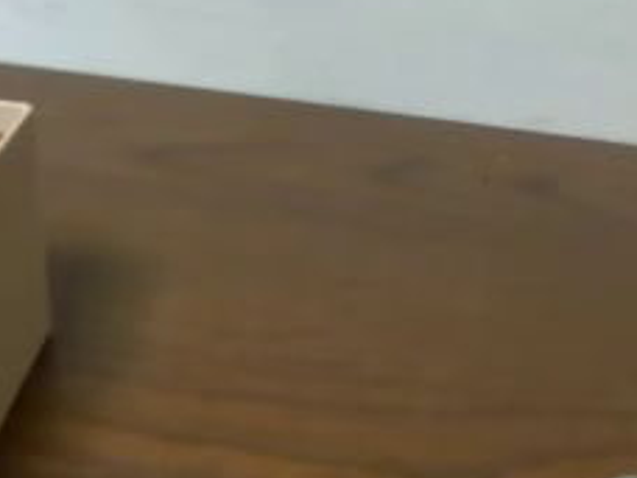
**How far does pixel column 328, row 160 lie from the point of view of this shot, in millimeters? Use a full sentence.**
From the viewpoint of this photo, pixel column 328, row 160 is 551mm away.

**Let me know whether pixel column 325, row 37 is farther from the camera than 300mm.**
yes

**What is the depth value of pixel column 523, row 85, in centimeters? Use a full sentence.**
The camera is separated from pixel column 523, row 85 by 59.5cm.

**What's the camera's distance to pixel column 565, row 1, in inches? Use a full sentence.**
The range from the camera to pixel column 565, row 1 is 22.2in.

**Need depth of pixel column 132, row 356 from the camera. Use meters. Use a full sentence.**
Seen from the camera, pixel column 132, row 356 lies at a depth of 0.384m.

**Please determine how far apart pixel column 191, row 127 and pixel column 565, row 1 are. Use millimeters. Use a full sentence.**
Going straight from pixel column 191, row 127 to pixel column 565, row 1 covers 249mm.

